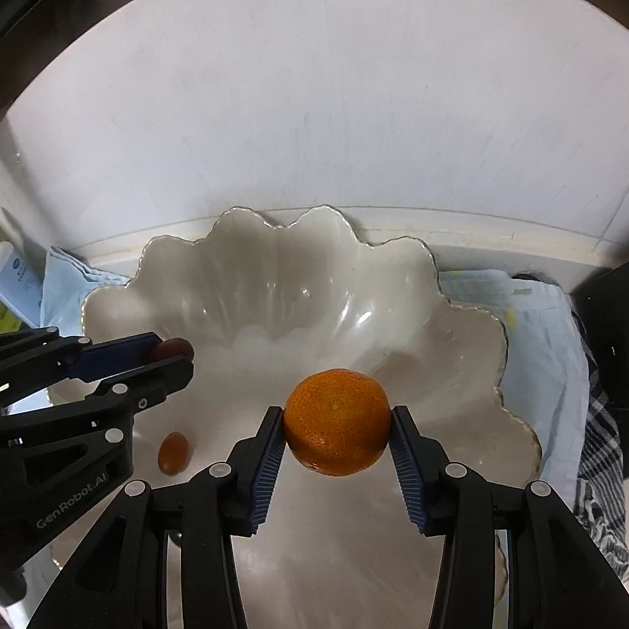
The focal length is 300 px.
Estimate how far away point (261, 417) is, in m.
0.175
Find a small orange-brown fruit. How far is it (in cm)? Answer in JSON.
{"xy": [173, 451], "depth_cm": 15.3}
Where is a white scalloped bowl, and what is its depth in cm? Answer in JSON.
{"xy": [284, 291], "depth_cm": 19.5}
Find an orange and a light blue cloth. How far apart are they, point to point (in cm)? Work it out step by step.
Orange: pixel (336, 420), depth ≈ 10.0 cm
Light blue cloth: pixel (541, 339), depth ≈ 16.3 cm
Offset across the image ≈ 13.7 cm
Depth offset = 16.3 - 10.0 = 6.3 cm
Straight-line distance = √(offset across the image² + depth offset²) = √(13.7² + 6.3²) = 15.1 cm
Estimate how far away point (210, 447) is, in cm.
16.5
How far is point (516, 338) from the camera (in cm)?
16.9
